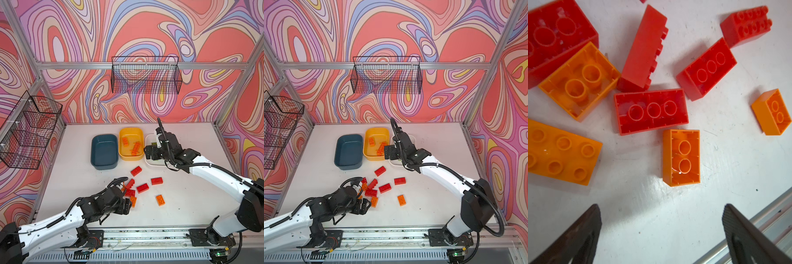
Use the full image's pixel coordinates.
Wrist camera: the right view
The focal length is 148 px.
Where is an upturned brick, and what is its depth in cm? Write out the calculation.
Pixel: (681, 157)
Edge pixels: (663, 158), (699, 158)
Span in the image = 699 - 663 = 36 px
Physical span ≈ 3.6 cm
Distance = focal length × physical span / span in the image = 148 × 3.6 / 36 = 14.8 cm
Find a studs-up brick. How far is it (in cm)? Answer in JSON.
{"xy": [540, 148], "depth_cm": 10.0}
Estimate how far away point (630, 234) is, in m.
0.139
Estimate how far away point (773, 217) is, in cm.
21.0
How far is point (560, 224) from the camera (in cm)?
11.8
